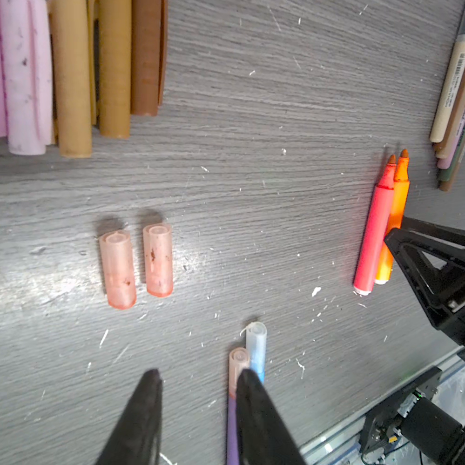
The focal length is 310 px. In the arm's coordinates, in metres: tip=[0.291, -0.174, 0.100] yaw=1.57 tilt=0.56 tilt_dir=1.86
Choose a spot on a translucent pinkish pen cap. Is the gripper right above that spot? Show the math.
Translucent pinkish pen cap: at (116, 248)
Spot straight below the gripper: (116, 280)
Error right in the picture ≈ 0.001 m
Error up in the picture ≈ 0.015 m
Picture right, in the arm's axes = (cos(yaw), sin(yaw)) = (cos(1.57), sin(1.57)) = (0.001, 1.000)
Picture up, in the arm's axes = (-sin(yaw), cos(yaw)) = (-1.000, 0.001)
Move = error right × picture right + error up × picture up = 0.001 × (0.001, 1.000) + 0.015 × (-1.000, 0.001) = (-0.015, 0.001) m
Target = tip + move = (0.291, -0.174) + (-0.015, 0.001) = (0.276, -0.173) m
Distance to move = √((-0.015)² + 0.001²) = 0.015 m
Lined up (within 0.02 m)? 0.015 < 0.02, so yes
